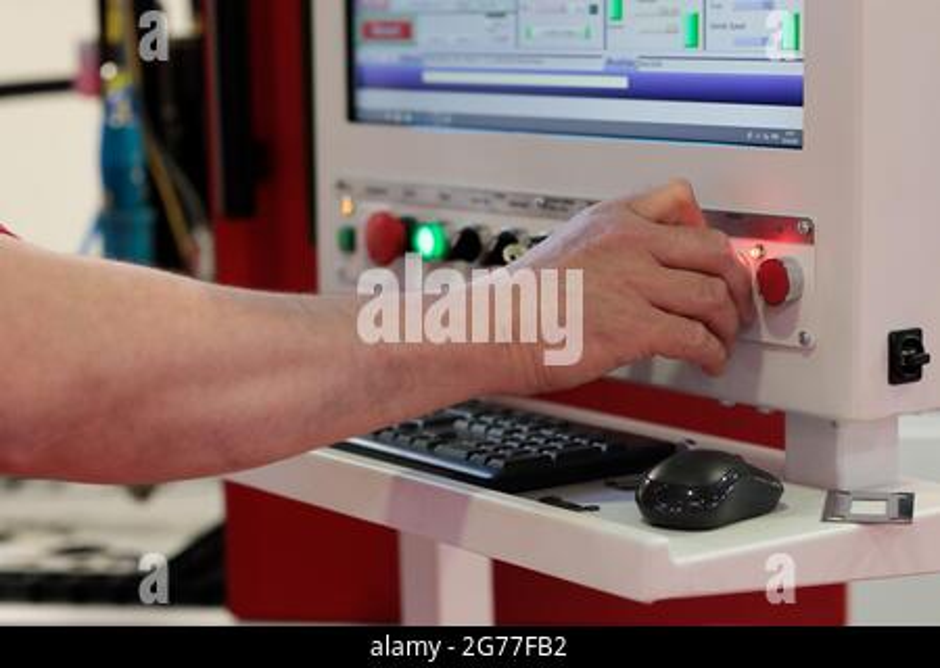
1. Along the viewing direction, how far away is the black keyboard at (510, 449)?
224.3 centimeters.
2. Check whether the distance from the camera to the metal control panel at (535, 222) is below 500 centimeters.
Yes.
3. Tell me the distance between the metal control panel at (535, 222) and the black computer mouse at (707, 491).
39.2 centimeters.
